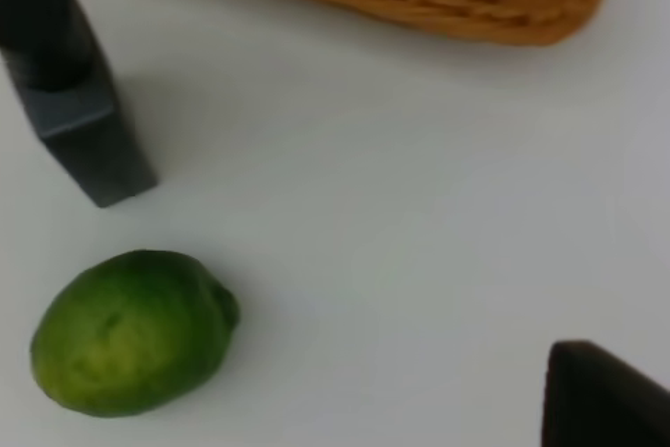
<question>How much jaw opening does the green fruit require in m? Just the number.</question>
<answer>0.085</answer>
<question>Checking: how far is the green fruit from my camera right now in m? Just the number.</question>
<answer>0.323</answer>
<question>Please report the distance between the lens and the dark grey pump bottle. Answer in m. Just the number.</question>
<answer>0.287</answer>
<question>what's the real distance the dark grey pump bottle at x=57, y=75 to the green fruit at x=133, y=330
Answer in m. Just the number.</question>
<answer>0.103</answer>
